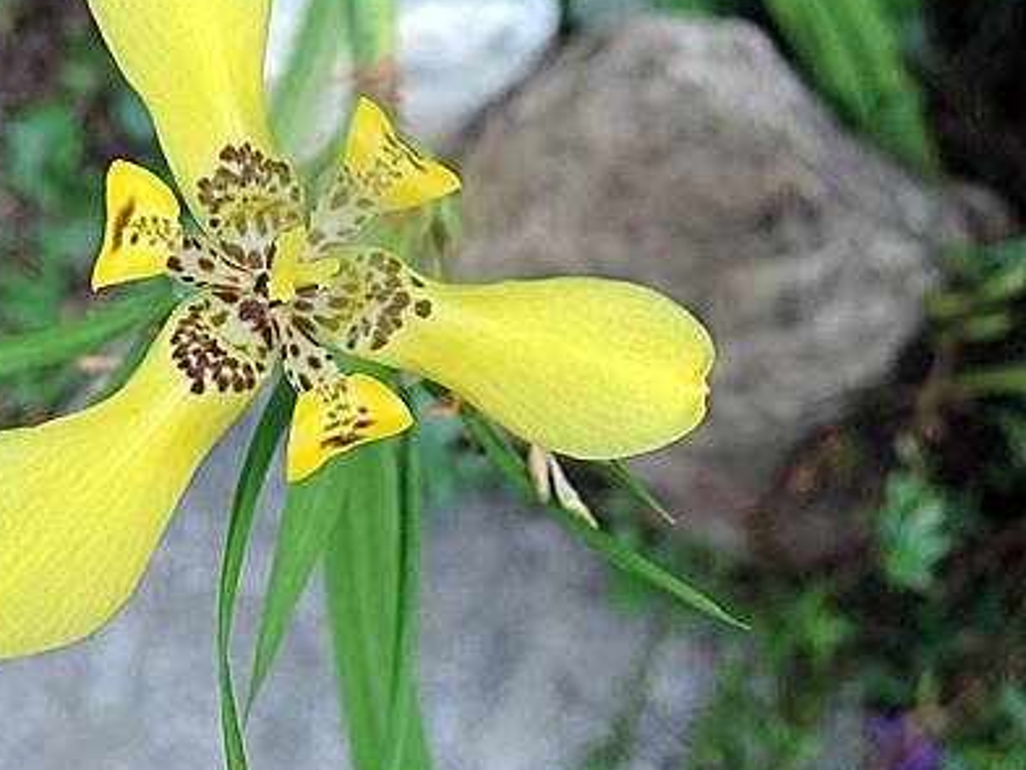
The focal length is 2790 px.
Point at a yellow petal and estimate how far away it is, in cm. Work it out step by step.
Location: (541, 353)
Opposite edges: (332, 291), (703, 390)
Size in pixels = √((703 - 332)² + (390 - 291)²) = 384 px
True size ≈ 4.4 cm
Distance from the camera = focal length × true size / size in pixels = 2790 × 4.4 / 384 = 32.0 cm
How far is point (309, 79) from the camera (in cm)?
42.2
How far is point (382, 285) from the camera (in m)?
0.337
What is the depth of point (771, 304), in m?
0.477
